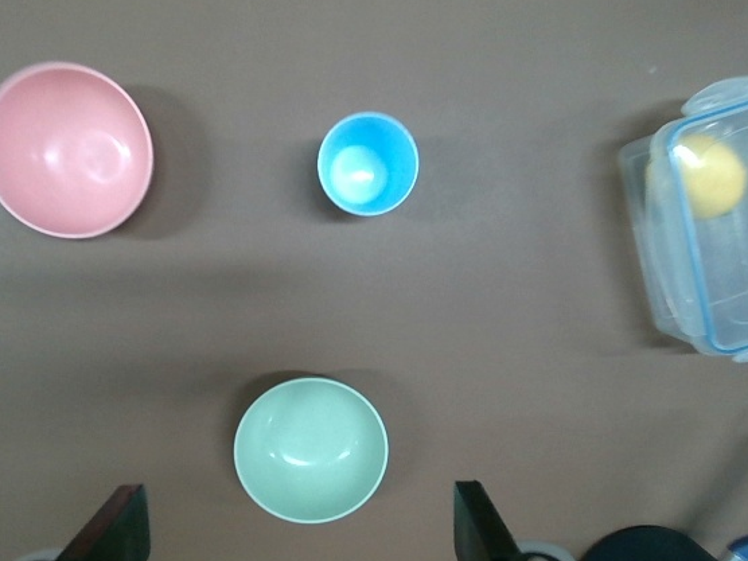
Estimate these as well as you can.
**Tell me how wide the green bowl at (x=311, y=439) is. Round it.**
~5 in

**Taking depth into account, what's the distance between the green bowl at (x=311, y=439) and the blue bowl at (x=367, y=152)? Round it.**
~11 in

**Tell me the distance from the camera to the blue bowl at (x=367, y=152). Round it.**
~18 in

**What's the distance from my viewpoint to the green bowl at (x=311, y=439)? Round it.**
~20 in

